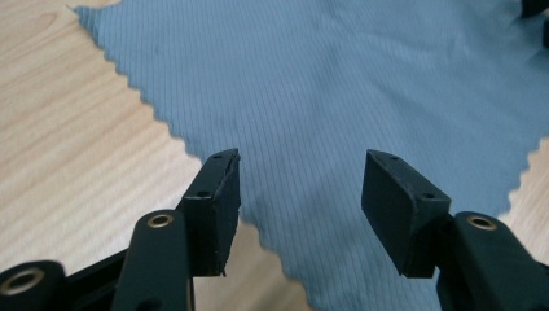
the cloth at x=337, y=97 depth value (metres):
0.149
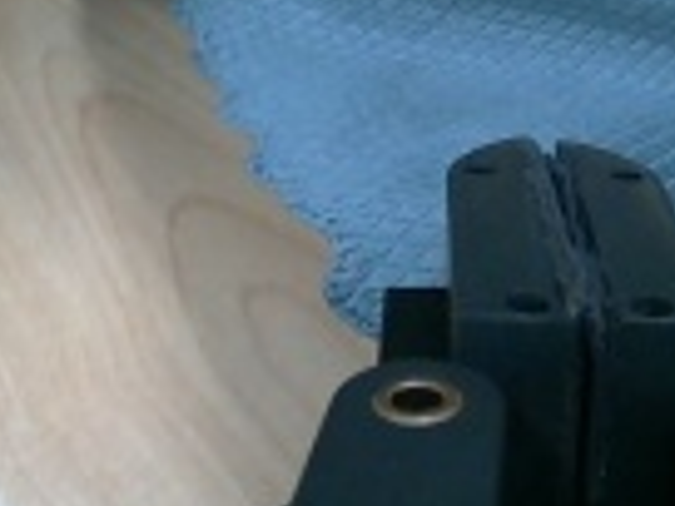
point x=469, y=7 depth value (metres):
0.172
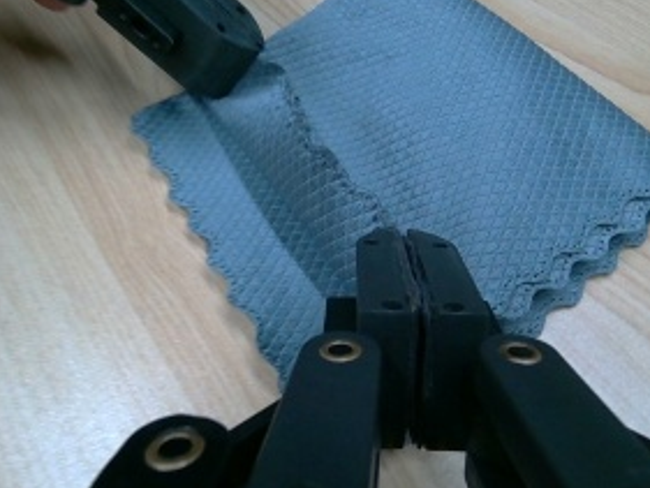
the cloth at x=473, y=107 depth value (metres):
0.142
